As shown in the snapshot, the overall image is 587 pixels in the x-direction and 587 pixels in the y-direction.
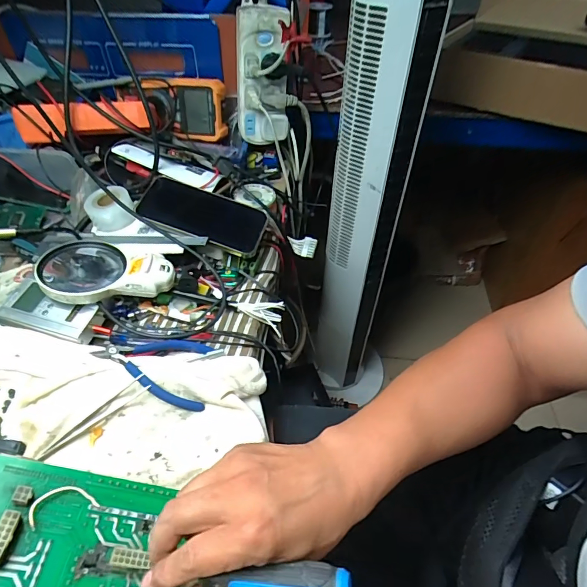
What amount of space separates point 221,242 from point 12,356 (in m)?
0.26

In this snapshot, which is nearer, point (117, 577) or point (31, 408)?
point (117, 577)

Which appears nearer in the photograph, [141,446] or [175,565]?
[175,565]

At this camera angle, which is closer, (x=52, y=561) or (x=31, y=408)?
(x=52, y=561)

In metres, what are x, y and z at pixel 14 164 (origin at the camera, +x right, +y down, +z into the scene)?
(-0.366, -0.168, 0.529)

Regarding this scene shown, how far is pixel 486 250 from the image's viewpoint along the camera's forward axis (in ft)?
4.61

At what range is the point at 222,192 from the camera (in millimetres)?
593

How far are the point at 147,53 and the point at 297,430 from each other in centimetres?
55.9

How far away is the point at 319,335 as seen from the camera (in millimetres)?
1108

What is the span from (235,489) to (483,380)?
0.720 ft

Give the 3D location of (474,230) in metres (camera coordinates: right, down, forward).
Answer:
(0.588, -0.200, 1.361)

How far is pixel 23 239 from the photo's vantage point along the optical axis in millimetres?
511

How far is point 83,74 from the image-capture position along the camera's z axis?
0.63 metres

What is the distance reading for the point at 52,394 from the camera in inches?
14.32

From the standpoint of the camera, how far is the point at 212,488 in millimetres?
247

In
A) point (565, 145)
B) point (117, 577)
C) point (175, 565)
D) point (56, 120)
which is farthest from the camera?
point (565, 145)

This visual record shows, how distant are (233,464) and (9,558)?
0.515 feet

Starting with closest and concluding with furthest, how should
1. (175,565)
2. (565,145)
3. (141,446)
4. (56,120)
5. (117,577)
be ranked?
(175,565), (117,577), (141,446), (56,120), (565,145)

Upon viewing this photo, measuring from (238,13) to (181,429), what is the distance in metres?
0.51

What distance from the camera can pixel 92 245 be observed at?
18.73 inches

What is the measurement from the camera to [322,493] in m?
0.26

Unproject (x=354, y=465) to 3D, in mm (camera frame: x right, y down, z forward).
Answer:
(43, 121, 280)

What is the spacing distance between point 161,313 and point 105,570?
0.27 meters
